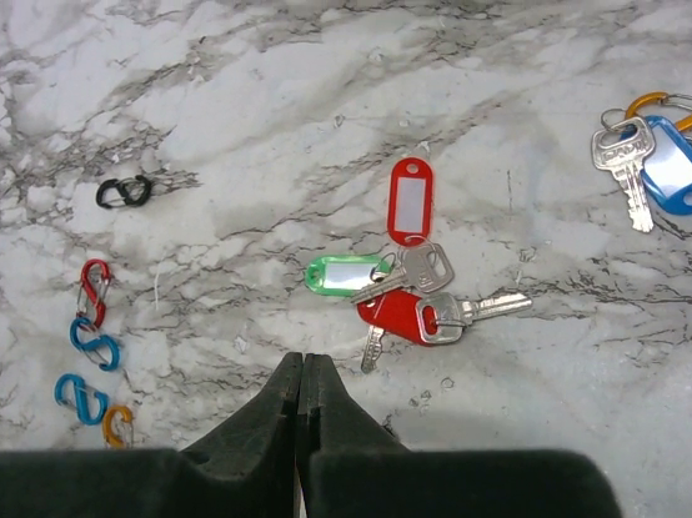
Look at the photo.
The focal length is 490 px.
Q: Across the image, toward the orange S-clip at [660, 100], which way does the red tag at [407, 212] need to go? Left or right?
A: right
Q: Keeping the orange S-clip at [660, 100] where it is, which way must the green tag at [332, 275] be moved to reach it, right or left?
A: right
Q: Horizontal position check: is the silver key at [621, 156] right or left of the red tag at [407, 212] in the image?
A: right
